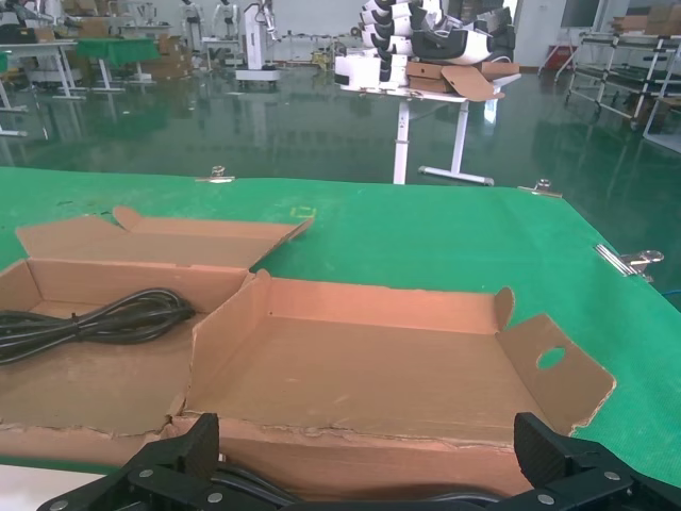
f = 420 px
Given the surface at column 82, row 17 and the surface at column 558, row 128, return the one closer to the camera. surface at column 558, row 128
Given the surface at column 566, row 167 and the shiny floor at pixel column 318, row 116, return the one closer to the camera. surface at column 566, row 167
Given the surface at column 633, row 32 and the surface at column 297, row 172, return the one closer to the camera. surface at column 297, row 172
